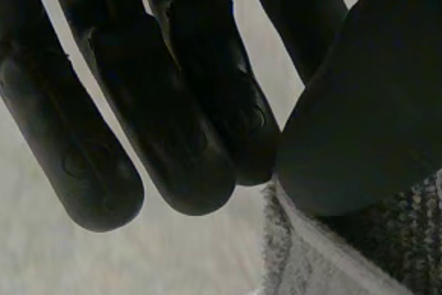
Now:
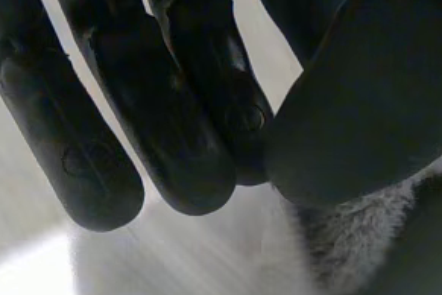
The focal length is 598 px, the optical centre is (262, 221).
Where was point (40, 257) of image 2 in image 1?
out of view
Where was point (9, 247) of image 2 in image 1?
out of view
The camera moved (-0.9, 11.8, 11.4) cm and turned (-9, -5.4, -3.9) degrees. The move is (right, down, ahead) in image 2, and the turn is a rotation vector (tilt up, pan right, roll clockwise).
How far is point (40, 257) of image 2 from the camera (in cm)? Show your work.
In image 1: out of view, so can't triangulate
Depth ~ 58.8 cm
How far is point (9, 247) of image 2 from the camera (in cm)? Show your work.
In image 1: out of view, so can't triangulate
Depth ~ 62.6 cm
